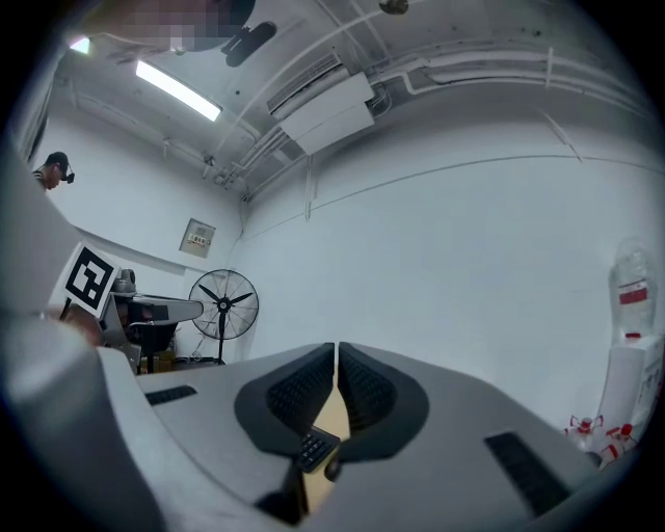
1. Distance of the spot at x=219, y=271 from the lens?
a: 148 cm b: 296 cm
a
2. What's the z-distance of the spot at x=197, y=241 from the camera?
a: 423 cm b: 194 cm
b
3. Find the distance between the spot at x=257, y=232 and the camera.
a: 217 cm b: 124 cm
a
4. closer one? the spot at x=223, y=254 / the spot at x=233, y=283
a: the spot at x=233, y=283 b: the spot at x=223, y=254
a
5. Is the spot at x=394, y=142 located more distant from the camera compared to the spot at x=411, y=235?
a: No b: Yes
b
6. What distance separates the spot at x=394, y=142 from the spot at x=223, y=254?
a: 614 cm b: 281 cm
b
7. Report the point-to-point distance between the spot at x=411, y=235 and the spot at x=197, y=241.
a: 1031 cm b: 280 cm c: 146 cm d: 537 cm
b
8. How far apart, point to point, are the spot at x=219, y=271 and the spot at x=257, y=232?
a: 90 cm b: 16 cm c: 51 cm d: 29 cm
a
